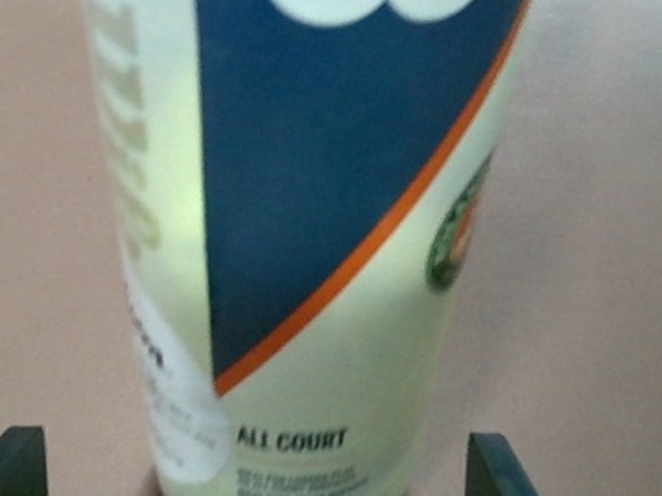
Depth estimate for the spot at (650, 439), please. 236 mm.
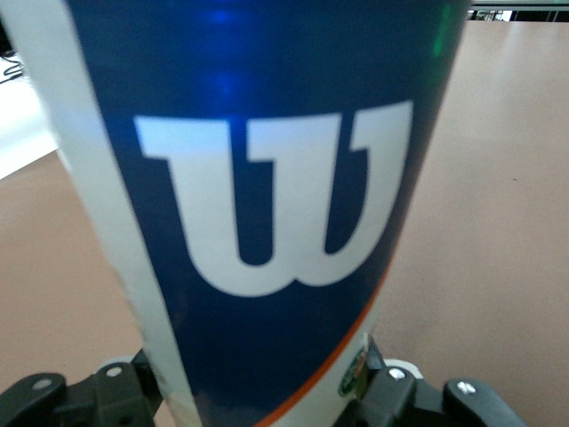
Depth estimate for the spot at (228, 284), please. 63 mm.
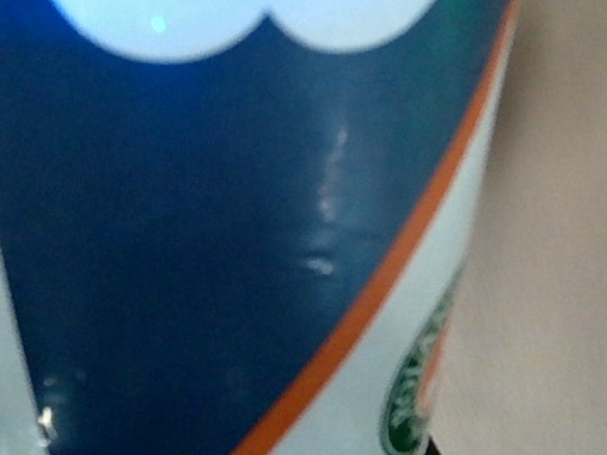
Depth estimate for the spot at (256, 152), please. 64 mm.
